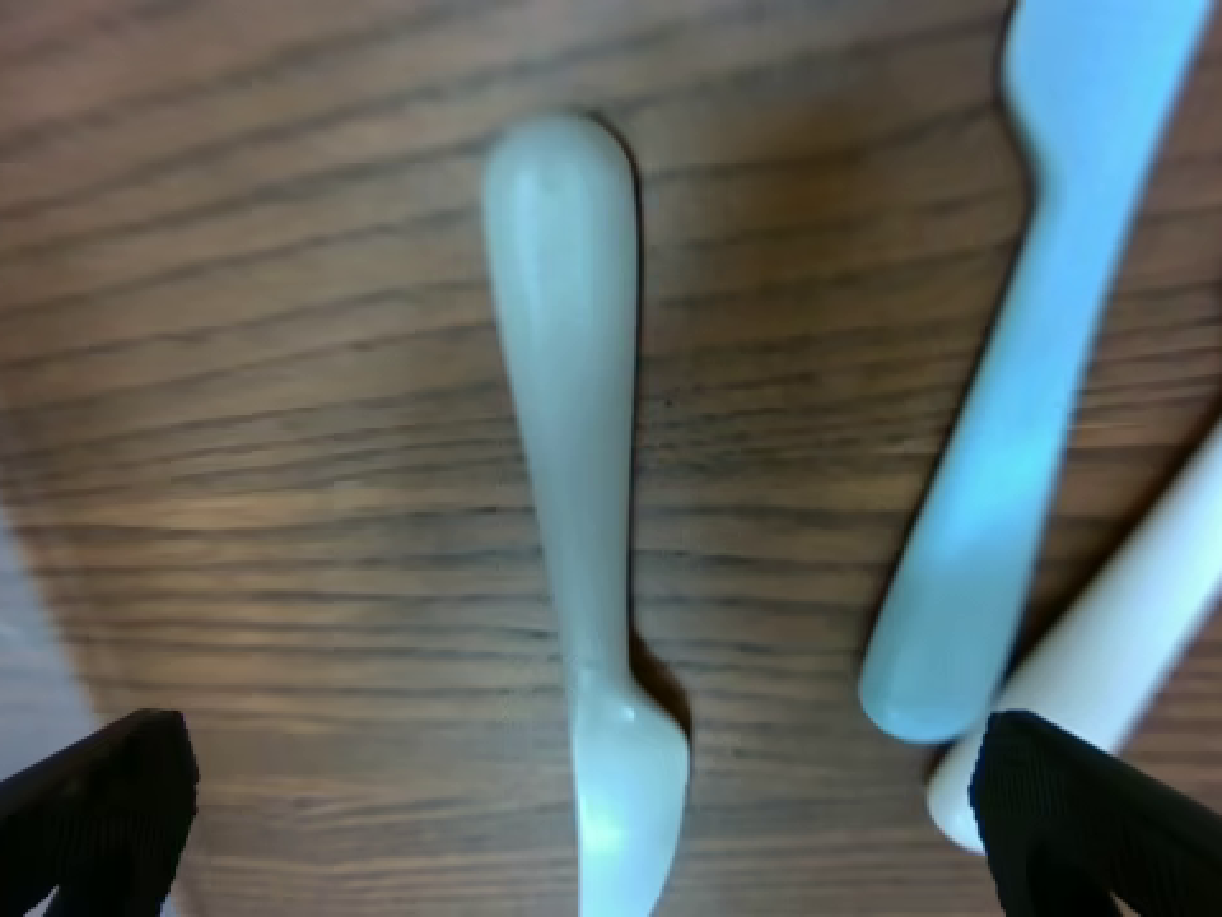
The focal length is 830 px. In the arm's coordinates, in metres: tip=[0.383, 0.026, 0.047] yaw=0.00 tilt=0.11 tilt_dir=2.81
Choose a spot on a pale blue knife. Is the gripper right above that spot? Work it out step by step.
Pale blue knife: pixel (1101, 52)
Where the gripper would land: (603, 538)
Error right in the image ≈ 0.064 m
Error up in the image ≈ 0.077 m
Image right, in the arm's axes = (cos(yaw), sin(yaw)) = (cos(0.00), sin(0.00)) = (1.000, 0.000)
Image up, in the arm's axes = (-sin(yaw), cos(yaw)) = (0.000, 1.000)
Move = error right × image right + error up × image up = 0.064 × (1.000, 0.000) + 0.077 × (0.000, 1.000) = (0.064, 0.077) m
New position = tip + move = (0.383, 0.026) + (0.064, 0.077) = (0.447, 0.103) m
Distance to move = √(0.064² + 0.077²) = 0.100 m
Lined up (within 0.02 m)? 0.100 ≥ 0.02, so no
